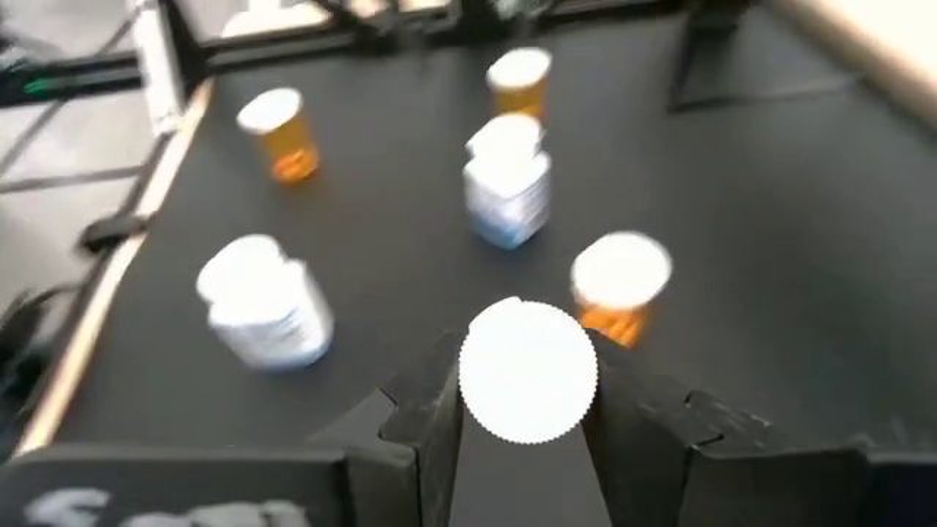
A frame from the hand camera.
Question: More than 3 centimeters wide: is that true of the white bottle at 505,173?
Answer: yes

